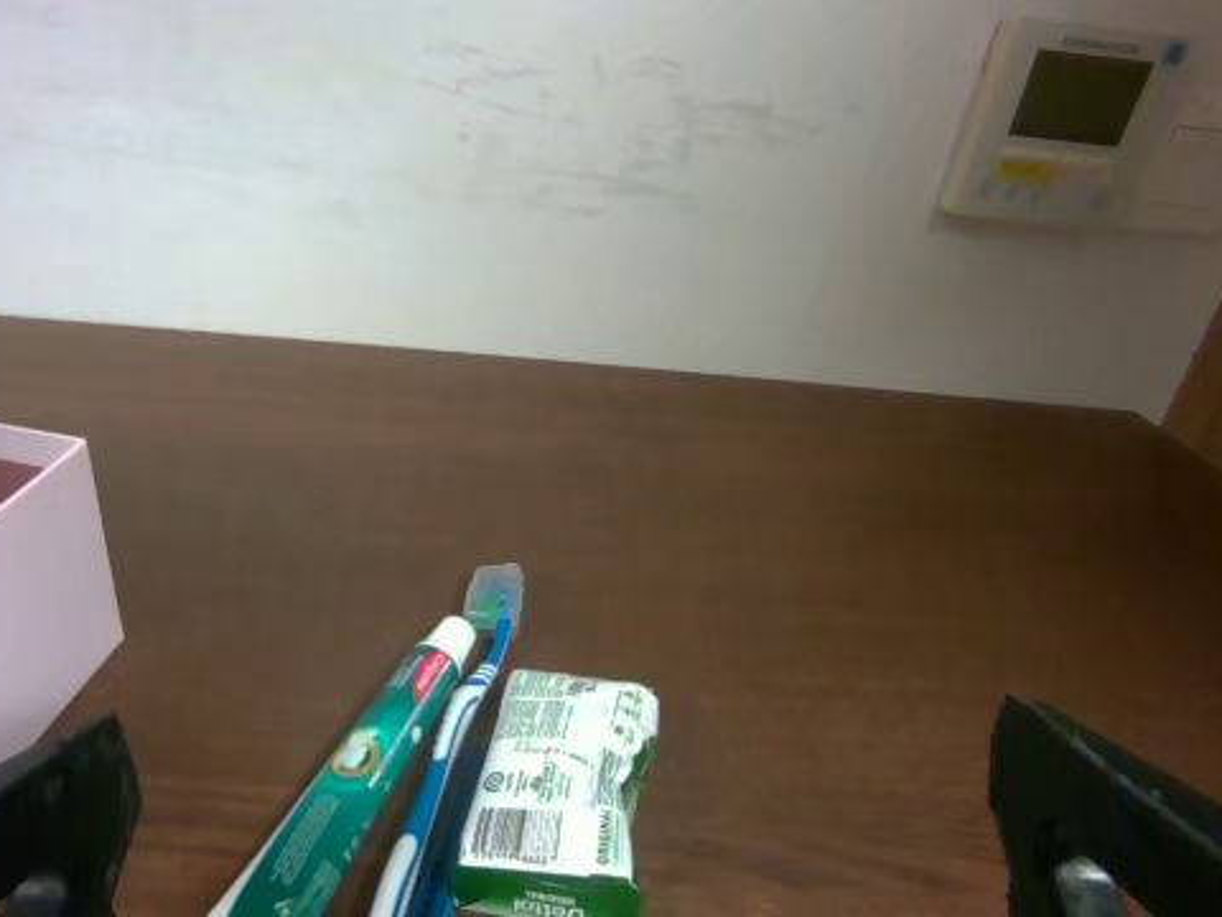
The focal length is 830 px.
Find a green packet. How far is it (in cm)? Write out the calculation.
Position in the image: (546, 849)
Edges: (476, 789), (634, 802)
Span in pixels = √((634 - 476)² + (802 - 789)²) = 159 px
Real span ≈ 4.9 cm
Distance = focal length · real span / span in pixels = 830 · 4.9 / 159 = 25.6 cm
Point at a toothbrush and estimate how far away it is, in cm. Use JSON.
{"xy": [495, 597], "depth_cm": 36.0}
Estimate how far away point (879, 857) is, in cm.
28.5
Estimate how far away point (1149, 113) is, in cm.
55.0
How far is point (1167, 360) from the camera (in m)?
0.65
